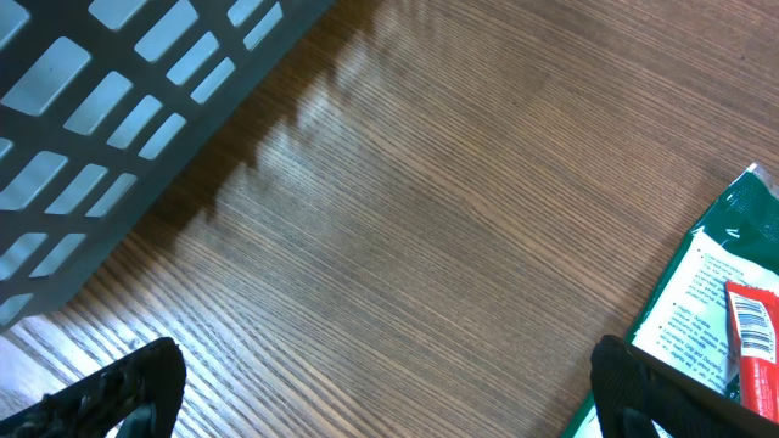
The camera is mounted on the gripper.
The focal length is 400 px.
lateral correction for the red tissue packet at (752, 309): 18.3 cm right
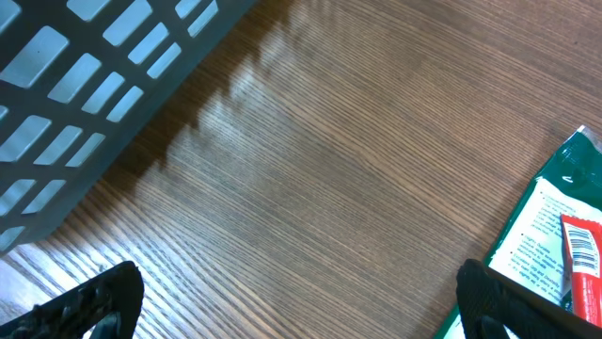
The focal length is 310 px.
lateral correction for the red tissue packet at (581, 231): 18.6 cm right
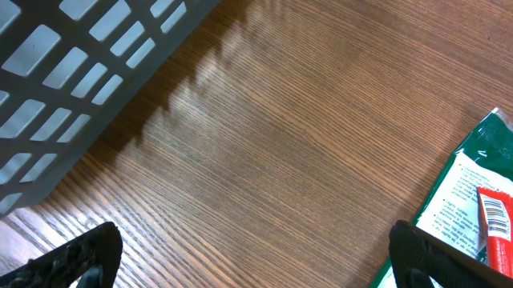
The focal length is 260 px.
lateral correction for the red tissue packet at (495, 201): 18.5 cm right
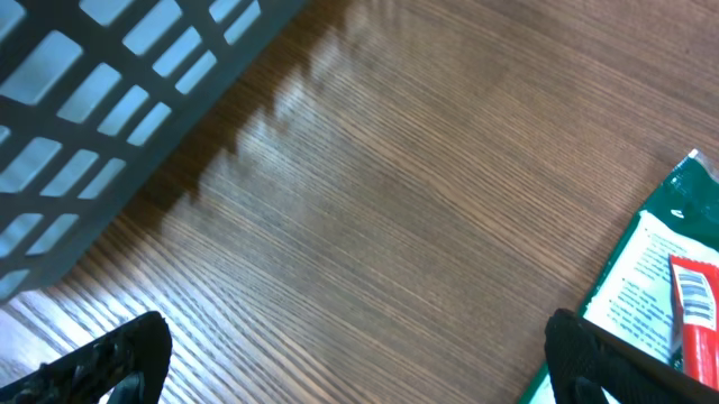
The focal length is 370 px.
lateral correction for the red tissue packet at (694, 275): 18.6 cm right
